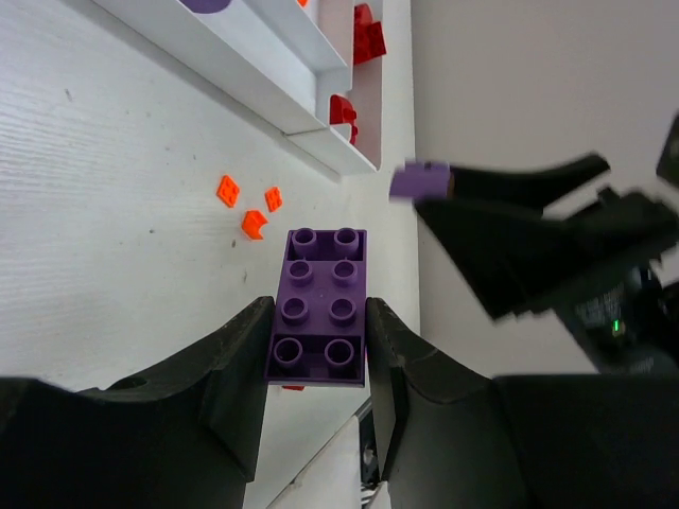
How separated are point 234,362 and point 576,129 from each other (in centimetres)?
80.4

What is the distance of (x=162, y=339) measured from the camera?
23.0 cm

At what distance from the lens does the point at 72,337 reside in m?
0.183

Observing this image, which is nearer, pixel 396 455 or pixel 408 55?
pixel 396 455

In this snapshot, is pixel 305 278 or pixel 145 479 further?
pixel 305 278

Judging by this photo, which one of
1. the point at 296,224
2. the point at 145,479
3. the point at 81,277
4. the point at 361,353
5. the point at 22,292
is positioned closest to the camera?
the point at 145,479

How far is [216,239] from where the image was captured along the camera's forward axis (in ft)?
0.892

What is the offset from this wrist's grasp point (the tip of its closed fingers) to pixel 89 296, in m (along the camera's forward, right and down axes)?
(0.041, -0.111, 0.000)

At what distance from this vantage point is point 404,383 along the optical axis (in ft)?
0.243

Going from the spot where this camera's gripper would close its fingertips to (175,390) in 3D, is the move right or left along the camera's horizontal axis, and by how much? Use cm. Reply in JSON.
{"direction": "left", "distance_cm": 2.0}

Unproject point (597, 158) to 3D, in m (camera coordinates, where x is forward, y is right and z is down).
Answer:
(0.275, 0.171, -0.068)

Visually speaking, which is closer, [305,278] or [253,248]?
[305,278]

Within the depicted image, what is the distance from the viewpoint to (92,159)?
0.193m

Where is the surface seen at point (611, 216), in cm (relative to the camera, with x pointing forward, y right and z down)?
(20.6, 13.6, -2.2)

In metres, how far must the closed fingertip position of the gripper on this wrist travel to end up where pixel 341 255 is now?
0.021

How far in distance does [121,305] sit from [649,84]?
83.0 cm

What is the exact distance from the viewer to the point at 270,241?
1.079ft

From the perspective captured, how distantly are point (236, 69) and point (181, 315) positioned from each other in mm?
151

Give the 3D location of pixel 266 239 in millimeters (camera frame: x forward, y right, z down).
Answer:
(326, -59, -17)

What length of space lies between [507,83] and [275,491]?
2.493 feet

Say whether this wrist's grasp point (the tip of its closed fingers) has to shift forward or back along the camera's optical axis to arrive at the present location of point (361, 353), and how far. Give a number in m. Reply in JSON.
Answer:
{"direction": "back", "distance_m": 0.020}

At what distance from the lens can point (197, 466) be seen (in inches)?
2.62

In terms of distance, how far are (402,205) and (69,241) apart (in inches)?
22.64

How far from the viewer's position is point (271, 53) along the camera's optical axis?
1.072 ft

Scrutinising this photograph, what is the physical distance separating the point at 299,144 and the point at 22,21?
220 millimetres

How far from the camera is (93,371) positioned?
192 mm

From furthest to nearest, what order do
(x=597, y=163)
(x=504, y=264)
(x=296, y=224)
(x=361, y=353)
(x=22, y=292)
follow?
(x=296, y=224)
(x=597, y=163)
(x=504, y=264)
(x=22, y=292)
(x=361, y=353)
